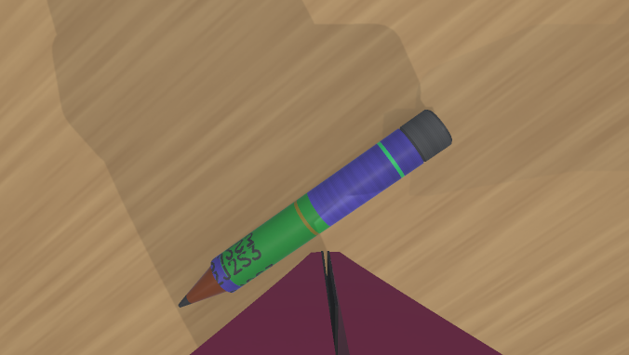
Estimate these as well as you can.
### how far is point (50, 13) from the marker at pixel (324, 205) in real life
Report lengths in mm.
128 millimeters

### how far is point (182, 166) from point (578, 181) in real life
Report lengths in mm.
164 millimeters

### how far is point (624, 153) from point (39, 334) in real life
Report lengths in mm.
269 millimeters

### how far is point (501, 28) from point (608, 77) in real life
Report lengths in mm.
46 millimeters

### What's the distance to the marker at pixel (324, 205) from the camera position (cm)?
14.4 centimeters

